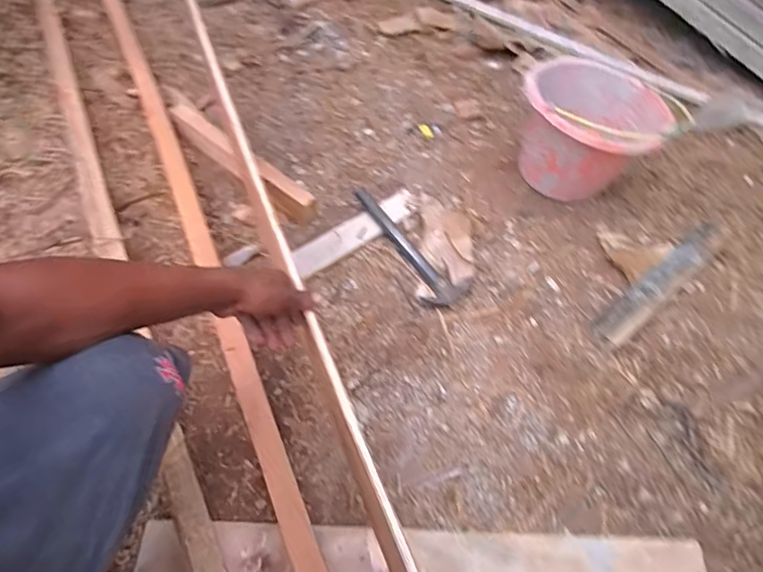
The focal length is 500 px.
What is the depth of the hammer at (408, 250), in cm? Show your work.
Edge pixels: (354, 191), (467, 292)
Physical size parallel to the image plane ≈ 28.2 cm
Size in the image = √((467 - 354)² + (292 - 191)²) = 152 px
Depth = focal length × physical size / size in the image = 500 × 28.2 / 152 = 92.8 cm
